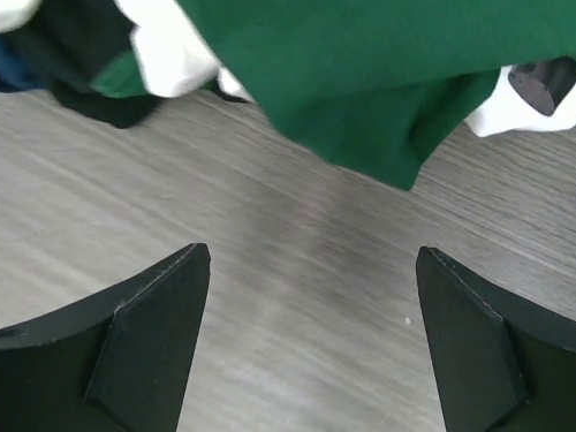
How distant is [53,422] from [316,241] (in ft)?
0.54

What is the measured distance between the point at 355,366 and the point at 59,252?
6.35 inches

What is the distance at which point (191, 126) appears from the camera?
0.24 meters

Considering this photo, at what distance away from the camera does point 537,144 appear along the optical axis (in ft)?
0.69

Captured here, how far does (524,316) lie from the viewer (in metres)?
0.09

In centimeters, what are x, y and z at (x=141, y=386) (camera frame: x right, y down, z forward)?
(-3.1, 3.6, 9.8)

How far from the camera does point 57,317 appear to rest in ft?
0.29

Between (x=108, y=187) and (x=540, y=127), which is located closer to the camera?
(x=540, y=127)

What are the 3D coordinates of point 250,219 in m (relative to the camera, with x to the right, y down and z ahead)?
(-0.018, 0.002, 0.228)

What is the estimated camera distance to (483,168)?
21.5 cm

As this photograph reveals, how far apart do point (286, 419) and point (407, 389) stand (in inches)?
2.35

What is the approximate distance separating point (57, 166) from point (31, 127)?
0.087 feet

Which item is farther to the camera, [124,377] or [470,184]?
[470,184]

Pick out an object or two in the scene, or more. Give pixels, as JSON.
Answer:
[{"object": "green tee", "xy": [410, 29]}]

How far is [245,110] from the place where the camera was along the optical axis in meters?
0.23

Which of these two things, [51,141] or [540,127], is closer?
[540,127]

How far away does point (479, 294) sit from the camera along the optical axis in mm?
98

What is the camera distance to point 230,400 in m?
0.22
